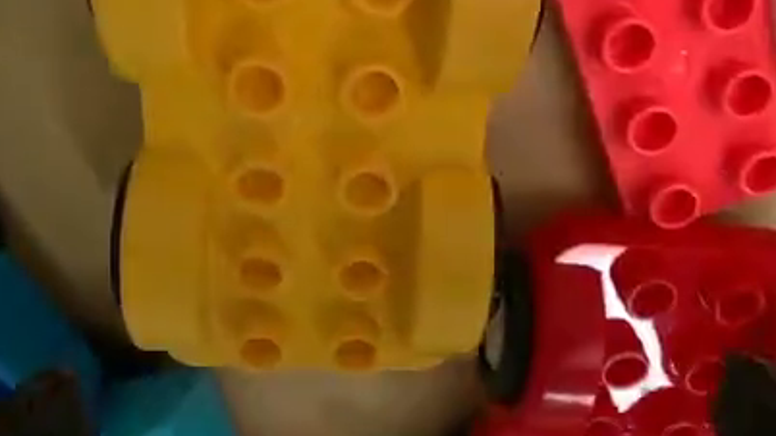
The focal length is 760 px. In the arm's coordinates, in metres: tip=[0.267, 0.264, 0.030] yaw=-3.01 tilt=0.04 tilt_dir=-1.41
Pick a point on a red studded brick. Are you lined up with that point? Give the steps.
Red studded brick: pixel (674, 29)
Spot straight below the gripper: (405, 285)
Offset right in the picture: about 0.044 m
Offset up in the picture: about 0.035 m
Picture right, in the arm's axes = (cos(yaw), sin(yaw)) = (cos(-3.01), sin(-3.01)) = (-0.991, -0.131)
Picture up, in the arm's axes = (-sin(yaw), cos(yaw)) = (0.131, -0.991)
Move = offset right * picture right + offset up * picture up = 0.044 * (-0.991, -0.131) + 0.035 * (0.131, -0.991) = (-0.039, -0.040) m
Goal = tip + move = (0.267, 0.264) + (-0.039, -0.040) = (0.228, 0.224) m
Length of the move = sqrt((-0.039)^2 + (-0.040)^2) = 0.056 m
Lined up (within 0.02 m)? 0.056 >= 0.02, so no
